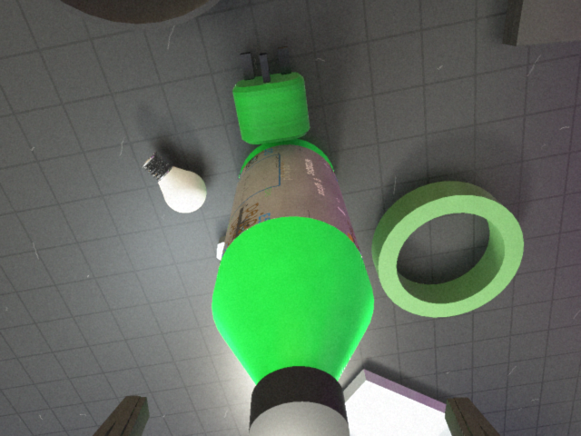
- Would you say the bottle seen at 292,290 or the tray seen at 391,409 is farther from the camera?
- The tray
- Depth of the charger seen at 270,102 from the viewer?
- 23.3 cm
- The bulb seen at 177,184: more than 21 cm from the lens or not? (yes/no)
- Yes
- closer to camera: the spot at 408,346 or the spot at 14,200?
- The spot at 14,200
